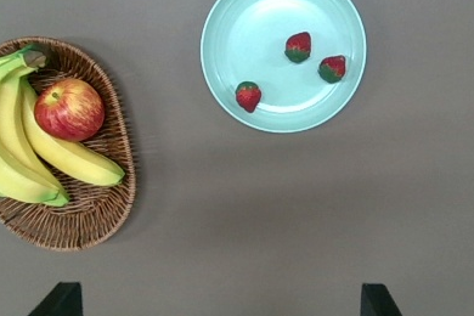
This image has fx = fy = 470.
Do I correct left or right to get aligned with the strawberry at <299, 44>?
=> My answer: right.
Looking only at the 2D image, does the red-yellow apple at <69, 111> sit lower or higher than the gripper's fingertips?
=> The red-yellow apple at <69, 111> is higher in the 2D image.
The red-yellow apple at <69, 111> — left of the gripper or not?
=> Yes.
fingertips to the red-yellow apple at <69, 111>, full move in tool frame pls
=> It's 20.3 cm left, 3.4 cm up and 38.7 cm forward in the gripper's frame.
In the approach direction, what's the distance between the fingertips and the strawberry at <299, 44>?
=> 40.3 cm.
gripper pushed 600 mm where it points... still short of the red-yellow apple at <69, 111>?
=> No.
